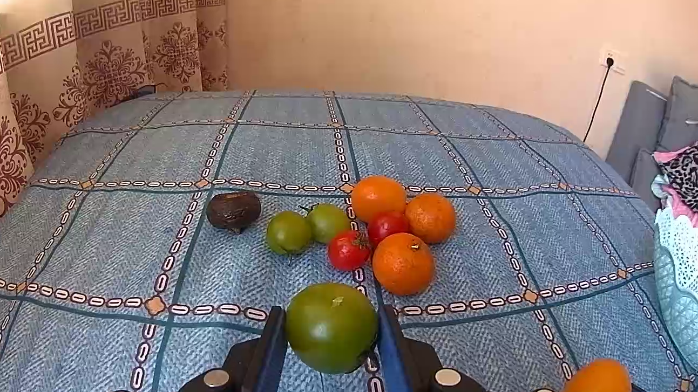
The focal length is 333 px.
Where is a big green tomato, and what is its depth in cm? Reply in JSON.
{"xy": [331, 326], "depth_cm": 10.5}
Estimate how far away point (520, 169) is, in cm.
33.9
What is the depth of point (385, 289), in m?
0.207
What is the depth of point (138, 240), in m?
0.219
